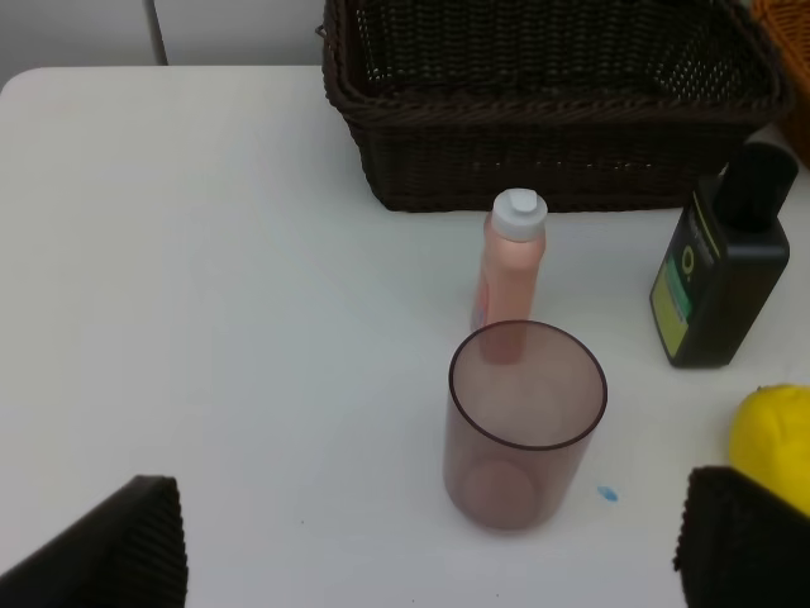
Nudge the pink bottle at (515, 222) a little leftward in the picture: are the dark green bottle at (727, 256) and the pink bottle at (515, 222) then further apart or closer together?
further apart
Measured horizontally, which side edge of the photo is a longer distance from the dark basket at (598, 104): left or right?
left
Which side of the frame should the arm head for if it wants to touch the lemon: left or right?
right
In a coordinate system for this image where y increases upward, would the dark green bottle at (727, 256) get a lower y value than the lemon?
no
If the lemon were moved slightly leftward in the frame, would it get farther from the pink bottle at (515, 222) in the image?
no
